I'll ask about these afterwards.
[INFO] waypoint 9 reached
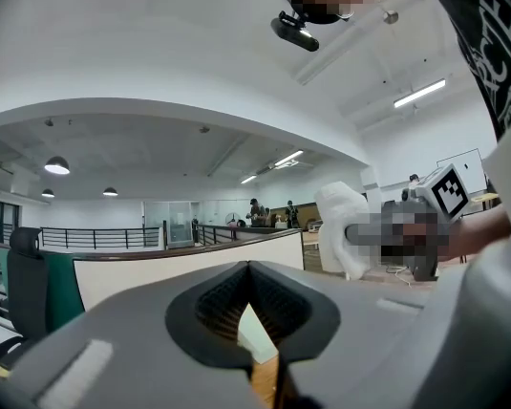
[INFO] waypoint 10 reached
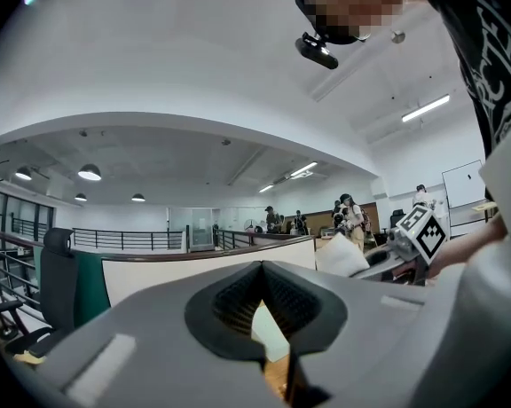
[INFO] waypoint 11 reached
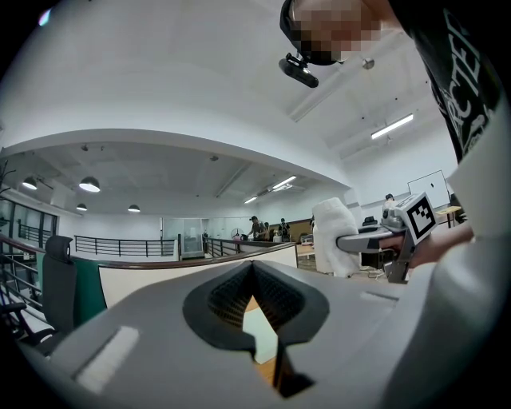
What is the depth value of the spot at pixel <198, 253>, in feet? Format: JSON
{"estimate_ft": 23.1}
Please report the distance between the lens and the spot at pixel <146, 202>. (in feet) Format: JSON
{"estimate_ft": 15.7}
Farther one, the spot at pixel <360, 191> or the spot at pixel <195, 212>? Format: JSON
{"estimate": "spot at pixel <195, 212>"}
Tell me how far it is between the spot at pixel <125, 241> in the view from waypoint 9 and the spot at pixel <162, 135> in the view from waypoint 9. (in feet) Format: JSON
{"estimate_ft": 18.5}
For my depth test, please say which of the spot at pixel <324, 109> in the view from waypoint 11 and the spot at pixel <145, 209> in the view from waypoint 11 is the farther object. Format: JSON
{"estimate": "spot at pixel <145, 209> in the view from waypoint 11"}
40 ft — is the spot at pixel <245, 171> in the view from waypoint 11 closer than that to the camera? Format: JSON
{"estimate": true}
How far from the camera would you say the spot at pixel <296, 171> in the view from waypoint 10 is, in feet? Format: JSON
{"estimate_ft": 15.4}
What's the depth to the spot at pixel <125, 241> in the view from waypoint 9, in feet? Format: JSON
{"estimate_ft": 17.7}
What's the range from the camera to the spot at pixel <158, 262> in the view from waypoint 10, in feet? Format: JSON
{"estimate_ft": 2.6}
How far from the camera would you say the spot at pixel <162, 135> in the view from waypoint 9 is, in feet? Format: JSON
{"estimate_ft": 10.8}
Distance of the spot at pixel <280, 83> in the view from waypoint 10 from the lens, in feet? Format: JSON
{"estimate_ft": 5.8}
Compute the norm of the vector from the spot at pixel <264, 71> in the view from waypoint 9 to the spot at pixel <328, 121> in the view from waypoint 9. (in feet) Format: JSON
{"estimate_ft": 5.1}
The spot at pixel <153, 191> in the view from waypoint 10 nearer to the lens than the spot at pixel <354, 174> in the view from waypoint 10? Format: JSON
{"estimate": false}
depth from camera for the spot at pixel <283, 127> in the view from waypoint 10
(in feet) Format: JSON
{"estimate_ft": 5.1}
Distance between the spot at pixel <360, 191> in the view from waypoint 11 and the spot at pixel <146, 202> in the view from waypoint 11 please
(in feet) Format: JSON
{"estimate_ft": 30.4}
